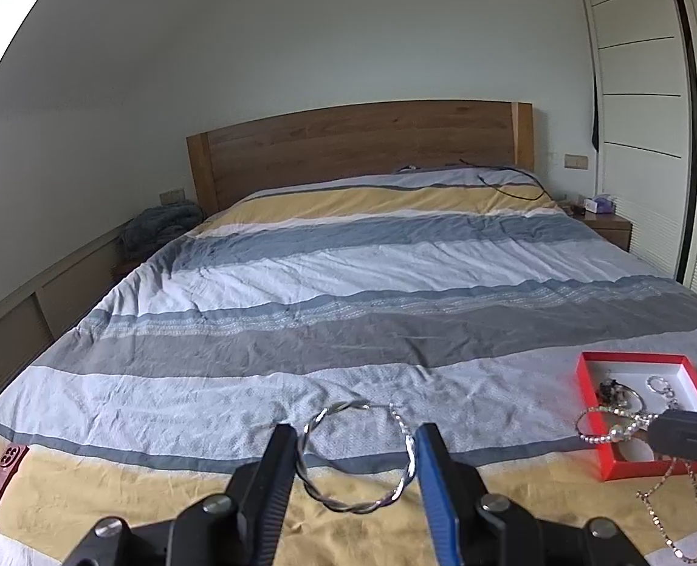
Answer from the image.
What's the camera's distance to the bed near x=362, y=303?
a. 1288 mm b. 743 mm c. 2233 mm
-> b
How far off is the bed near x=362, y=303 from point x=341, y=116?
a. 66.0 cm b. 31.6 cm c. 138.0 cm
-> c
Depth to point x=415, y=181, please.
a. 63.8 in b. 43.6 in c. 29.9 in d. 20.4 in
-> a
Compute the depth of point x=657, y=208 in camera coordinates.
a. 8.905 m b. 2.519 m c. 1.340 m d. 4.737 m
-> c
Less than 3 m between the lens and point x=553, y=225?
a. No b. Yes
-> b
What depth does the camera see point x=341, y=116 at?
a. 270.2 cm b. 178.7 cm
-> b
